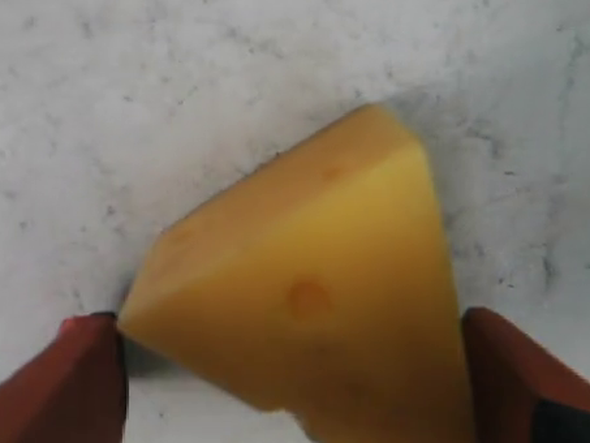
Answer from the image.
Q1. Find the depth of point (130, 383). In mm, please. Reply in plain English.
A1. That's 133 mm.

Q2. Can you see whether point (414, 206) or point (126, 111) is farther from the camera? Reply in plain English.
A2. It would be point (126, 111).

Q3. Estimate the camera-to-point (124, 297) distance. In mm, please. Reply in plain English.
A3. Point (124, 297) sits about 125 mm away.

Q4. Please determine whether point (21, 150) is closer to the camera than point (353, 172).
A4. no

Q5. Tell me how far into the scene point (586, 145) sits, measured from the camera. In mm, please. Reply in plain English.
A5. It's roughly 125 mm from the lens.

